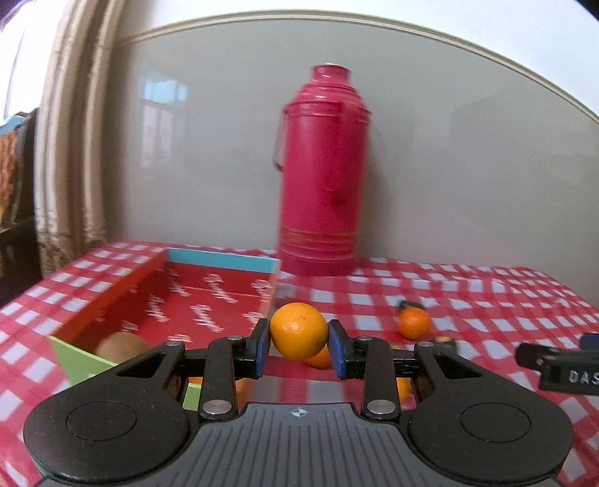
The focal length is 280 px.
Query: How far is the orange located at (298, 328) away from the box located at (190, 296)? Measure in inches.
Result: roughly 10.7 inches
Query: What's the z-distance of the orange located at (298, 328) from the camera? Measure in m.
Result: roughly 0.131 metres
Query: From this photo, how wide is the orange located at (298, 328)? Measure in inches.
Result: roughly 1.1 inches
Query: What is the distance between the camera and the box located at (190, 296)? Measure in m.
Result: roughly 0.359 metres
